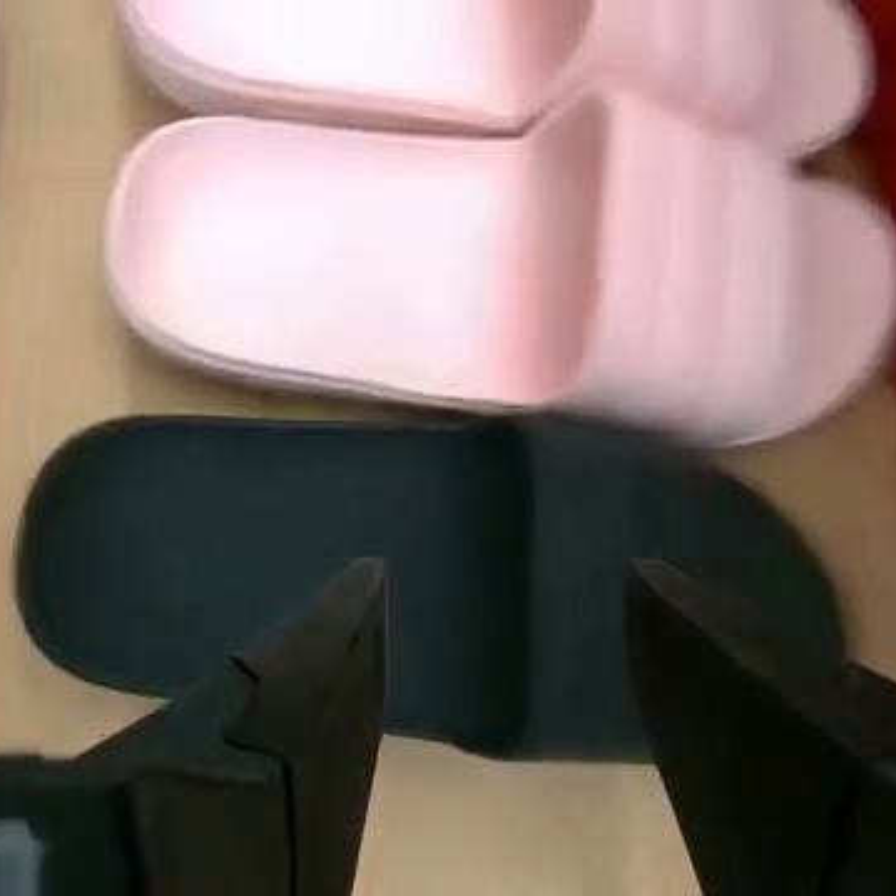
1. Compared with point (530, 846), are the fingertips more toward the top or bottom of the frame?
The fingertips are closer to the top edge than point (530, 846).
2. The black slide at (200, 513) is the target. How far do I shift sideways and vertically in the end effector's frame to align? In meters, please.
You'd move 0.071 meters to the left and 0.035 meters down.
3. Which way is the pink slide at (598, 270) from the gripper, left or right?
Right for the pink slide at (598, 270).
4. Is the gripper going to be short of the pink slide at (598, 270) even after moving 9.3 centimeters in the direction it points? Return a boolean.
True
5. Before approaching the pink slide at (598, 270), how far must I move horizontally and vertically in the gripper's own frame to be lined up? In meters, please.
The in-plane displacement from the gripper axis to the pink slide at (598, 270) amounts to 0.035 meters to the right and 0.026 meters up.
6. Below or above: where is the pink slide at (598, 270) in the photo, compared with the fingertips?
The pink slide at (598, 270) appears above the fingertips in the photo.
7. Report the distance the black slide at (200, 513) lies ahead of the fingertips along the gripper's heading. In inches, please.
Estimated 3.9 inches.
